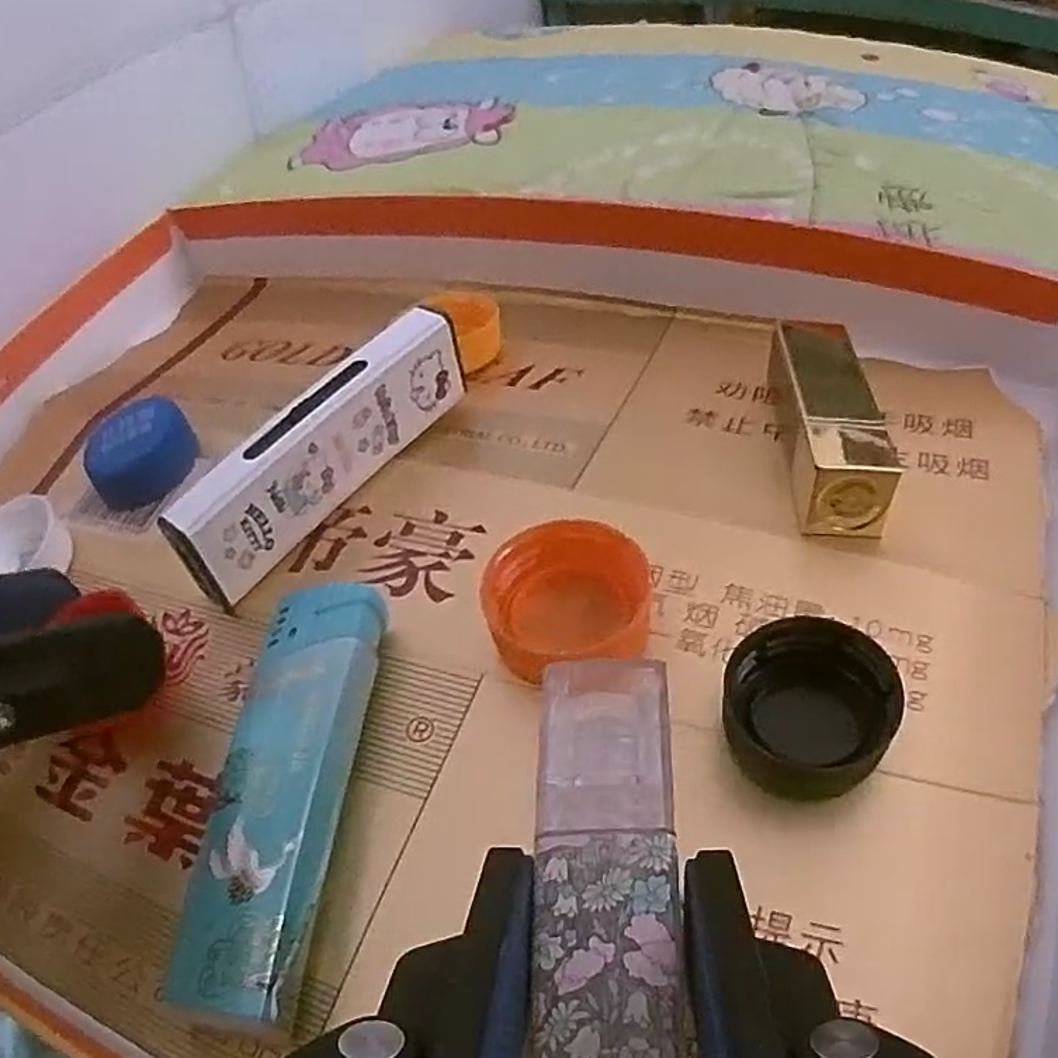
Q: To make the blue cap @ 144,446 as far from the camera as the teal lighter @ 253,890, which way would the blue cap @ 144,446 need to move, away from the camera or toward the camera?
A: toward the camera
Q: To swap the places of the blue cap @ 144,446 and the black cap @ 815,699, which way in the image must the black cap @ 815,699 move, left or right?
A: left
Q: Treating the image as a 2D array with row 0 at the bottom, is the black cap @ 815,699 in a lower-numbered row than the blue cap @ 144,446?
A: yes
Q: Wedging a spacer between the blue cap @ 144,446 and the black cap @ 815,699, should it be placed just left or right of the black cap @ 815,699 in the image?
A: left
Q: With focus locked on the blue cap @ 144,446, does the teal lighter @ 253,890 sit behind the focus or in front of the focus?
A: in front of the focus
